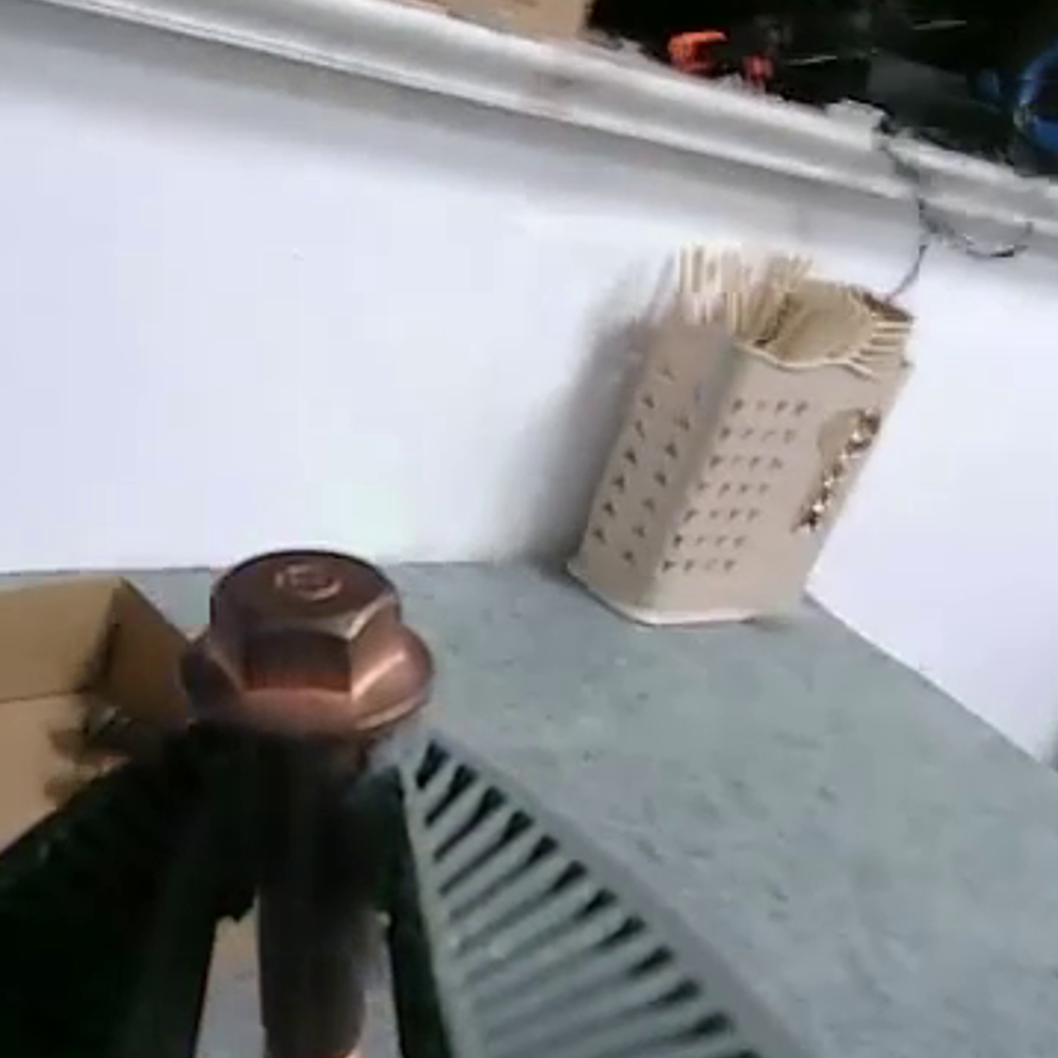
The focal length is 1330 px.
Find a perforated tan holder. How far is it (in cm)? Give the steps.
Location: (737, 456)
Edges: (677, 622), (778, 363)
Apparent size = sqrt((778 - 677)^2 + (622 - 363)^2) = 278 px
Physical size: about 15.0 cm
Depth = focal length * physical size / apparent size = 1330 * 15.0 / 278 = 71.8 cm
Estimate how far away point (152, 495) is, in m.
0.60
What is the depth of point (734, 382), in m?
0.66
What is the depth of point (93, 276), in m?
0.54
